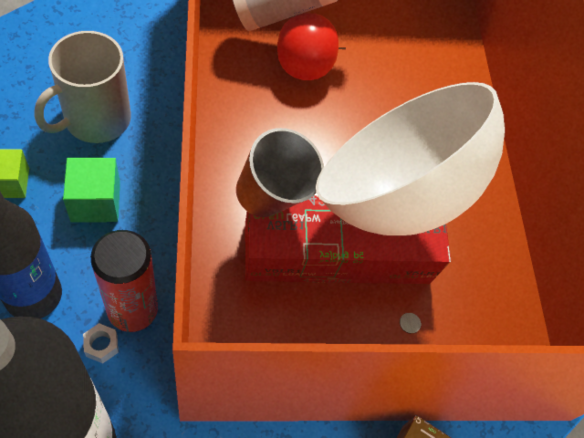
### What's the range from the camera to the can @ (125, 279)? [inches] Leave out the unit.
23.8

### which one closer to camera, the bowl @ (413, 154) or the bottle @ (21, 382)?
bottle

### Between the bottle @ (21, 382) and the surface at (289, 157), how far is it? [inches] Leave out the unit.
14.2

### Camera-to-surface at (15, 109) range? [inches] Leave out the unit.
32.8

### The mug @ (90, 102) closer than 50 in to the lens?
yes

